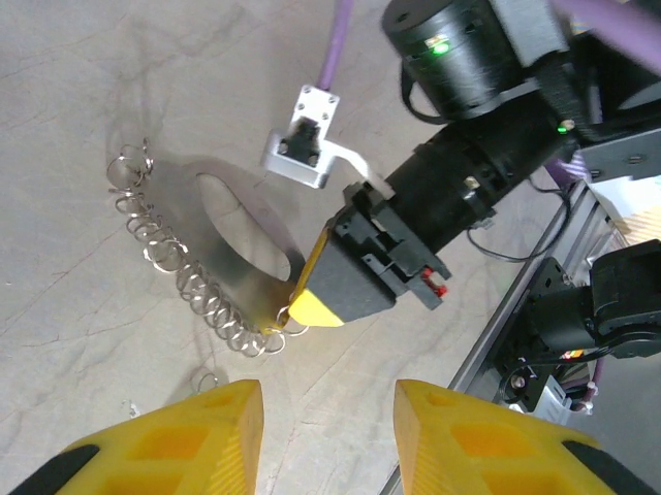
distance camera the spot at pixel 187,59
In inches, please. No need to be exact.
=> 13 inches from the camera.
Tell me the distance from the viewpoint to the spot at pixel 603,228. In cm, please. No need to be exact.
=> 63 centimeters, roughly.
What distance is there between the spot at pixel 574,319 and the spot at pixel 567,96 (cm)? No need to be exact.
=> Approximately 28 centimeters.
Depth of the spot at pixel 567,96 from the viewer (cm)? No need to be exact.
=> Maybe 18 centimeters.
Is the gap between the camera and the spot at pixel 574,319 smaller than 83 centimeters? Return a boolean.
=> True
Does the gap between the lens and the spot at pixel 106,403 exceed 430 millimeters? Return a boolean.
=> False
